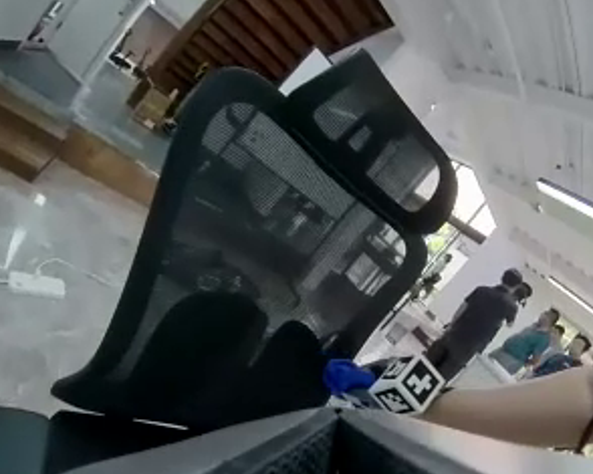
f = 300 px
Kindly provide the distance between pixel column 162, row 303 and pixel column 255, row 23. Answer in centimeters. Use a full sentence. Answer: A straight line from pixel column 162, row 303 to pixel column 255, row 23 would be 384 centimetres long.
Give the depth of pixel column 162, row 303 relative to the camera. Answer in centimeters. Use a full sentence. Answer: The distance from the camera to pixel column 162, row 303 is 40 centimetres.
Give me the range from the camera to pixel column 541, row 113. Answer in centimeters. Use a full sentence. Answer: Along the camera's viewing axis, pixel column 541, row 113 is 229 centimetres out.
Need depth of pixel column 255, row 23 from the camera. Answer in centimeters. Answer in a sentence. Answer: The camera's distance to pixel column 255, row 23 comes out to 323 centimetres.
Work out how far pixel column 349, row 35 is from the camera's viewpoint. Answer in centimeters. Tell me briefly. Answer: Pixel column 349, row 35 sits 309 centimetres from the camera.
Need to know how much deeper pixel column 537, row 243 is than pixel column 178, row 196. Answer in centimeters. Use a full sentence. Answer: From the camera, pixel column 537, row 243 is more distant than pixel column 178, row 196 by 409 centimetres.
